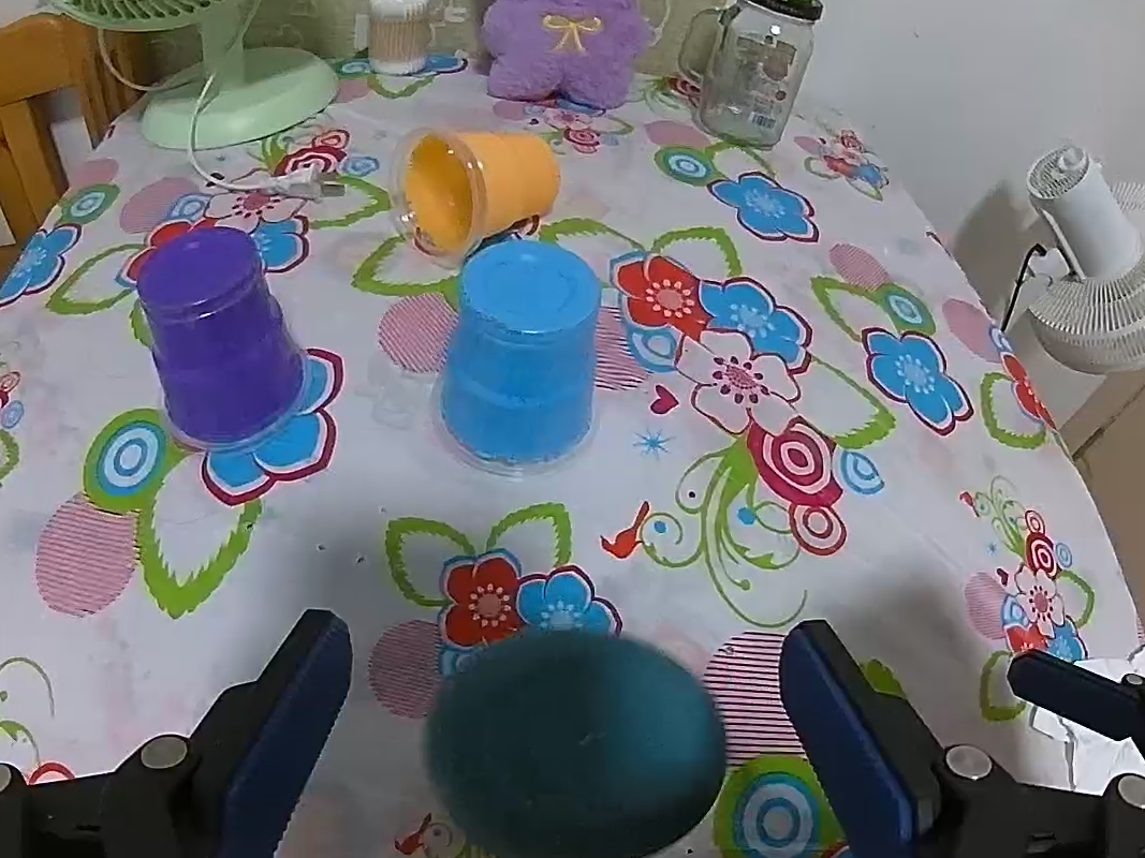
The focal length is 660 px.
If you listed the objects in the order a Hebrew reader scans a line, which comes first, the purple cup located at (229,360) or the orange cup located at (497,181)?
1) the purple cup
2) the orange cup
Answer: 2
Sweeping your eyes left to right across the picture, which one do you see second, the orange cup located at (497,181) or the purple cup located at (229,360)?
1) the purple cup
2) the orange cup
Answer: 2
